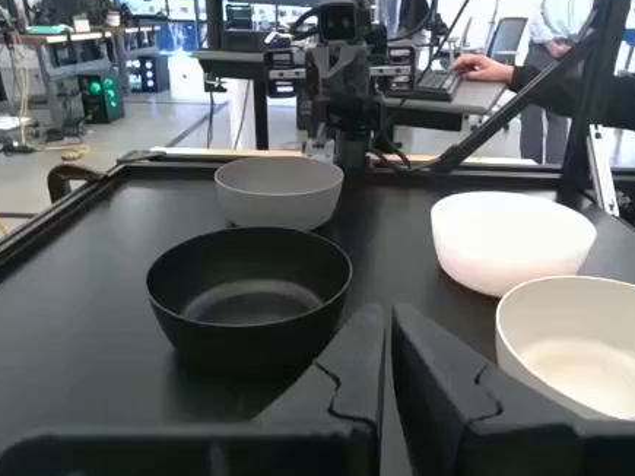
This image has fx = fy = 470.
distance camera to the table located at x=415, y=358:
8.1 centimetres
the spot at pixel x=66, y=143 distance from the table located at x=415, y=358:
493.6 centimetres
closer to camera (the black bowl located at x=250, y=291 vs the spot at pixel x=88, y=22):
the black bowl located at x=250, y=291
camera range to the spot at pixel x=584, y=384:
33.4 centimetres
